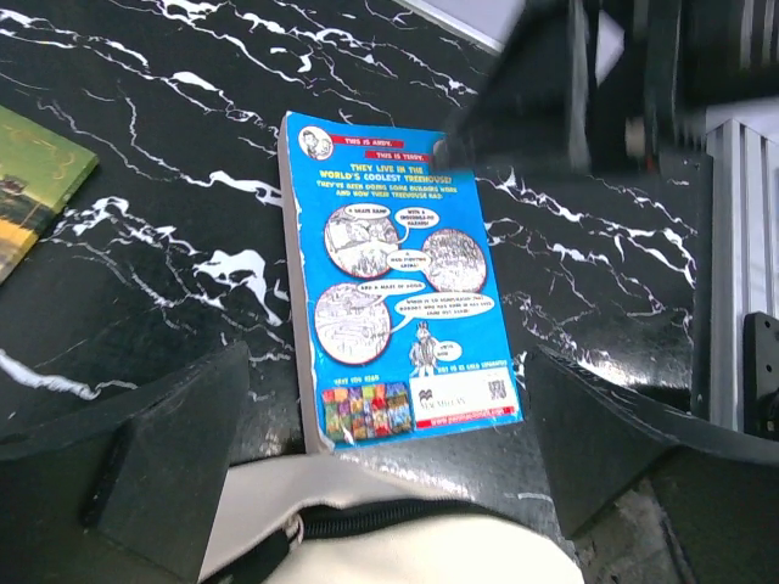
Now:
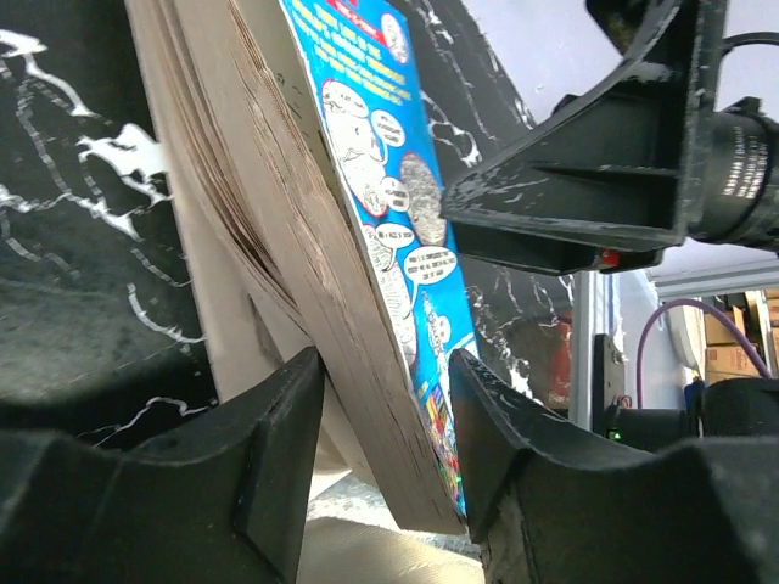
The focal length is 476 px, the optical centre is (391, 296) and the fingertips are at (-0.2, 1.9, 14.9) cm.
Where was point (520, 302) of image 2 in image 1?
[591, 296]
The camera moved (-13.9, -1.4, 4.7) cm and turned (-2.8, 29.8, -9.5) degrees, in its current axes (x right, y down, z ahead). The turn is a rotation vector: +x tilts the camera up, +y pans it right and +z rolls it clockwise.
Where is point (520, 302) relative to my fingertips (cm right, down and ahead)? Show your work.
Match in image 1: (591, 296)
Lens distortion: small
Without the rotation = (591, 296) rotated by (2.8, -29.8, 9.5) degrees = (333, 284)
Parallax in x = 333 - 520 = -187 px
Pixels from centre = 333 - 391 = -58 px
Depth = (focal length * move right - pixels from centre * move ahead) / parallax = (476 * (-13.9) - (-58) * 4.7) / (-187) = (-6616.4 - (-272.6)) / (-187) = -6343.8 / (-187) = 33.9 cm
Right of the camera = (x - centre x) * depth / focal length = (520 - 391) * 33.9 / 476 = 9.2 cm
Down from the camera = (y - centre y) * depth / focal length = (302 - 296) * 33.9 / 476 = 0.4 cm
From the fingertips = (right, down, depth) - fingertips = (9.2, 0.4, 33.9) - (-0.2, 1.9, 14.9) = (9.4, -1.5, 19.0) cm
Would closing now pinch that exact spot? no
